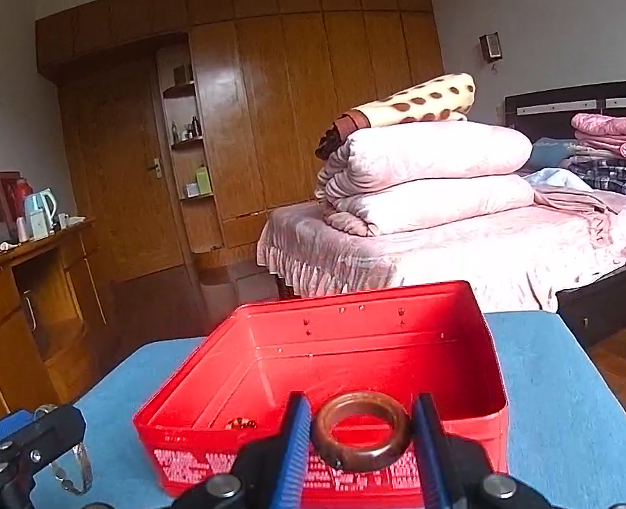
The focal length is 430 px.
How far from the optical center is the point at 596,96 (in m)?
2.20

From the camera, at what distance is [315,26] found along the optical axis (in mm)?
3428

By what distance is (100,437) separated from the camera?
0.37 m

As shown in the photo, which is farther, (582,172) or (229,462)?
(582,172)

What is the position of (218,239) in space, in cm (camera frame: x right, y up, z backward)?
(-83.4, 13.8, -371.6)

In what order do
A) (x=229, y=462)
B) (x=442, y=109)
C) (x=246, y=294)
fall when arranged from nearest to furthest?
1. (x=229, y=462)
2. (x=442, y=109)
3. (x=246, y=294)

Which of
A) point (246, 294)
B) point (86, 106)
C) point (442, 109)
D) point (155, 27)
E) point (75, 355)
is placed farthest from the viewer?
point (86, 106)

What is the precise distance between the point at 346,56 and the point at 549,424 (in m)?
3.80

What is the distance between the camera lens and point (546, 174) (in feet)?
5.06

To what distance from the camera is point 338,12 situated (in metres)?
3.46

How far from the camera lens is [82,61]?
10.107ft

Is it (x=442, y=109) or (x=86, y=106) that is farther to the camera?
(x=86, y=106)

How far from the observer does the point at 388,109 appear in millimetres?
1230

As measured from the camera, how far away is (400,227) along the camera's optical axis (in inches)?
47.97

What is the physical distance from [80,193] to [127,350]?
2197 millimetres

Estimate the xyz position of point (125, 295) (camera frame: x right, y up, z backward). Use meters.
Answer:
(-1.592, -0.309, -3.372)

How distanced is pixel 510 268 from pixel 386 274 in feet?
1.13

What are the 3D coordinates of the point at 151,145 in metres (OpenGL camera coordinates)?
(-1.514, 1.031, -3.720)

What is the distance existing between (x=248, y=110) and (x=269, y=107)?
0.17 meters

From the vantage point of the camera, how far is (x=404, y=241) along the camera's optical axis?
1.13 m

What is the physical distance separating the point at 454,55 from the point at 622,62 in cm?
184.6

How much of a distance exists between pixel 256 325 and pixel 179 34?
353.7 centimetres
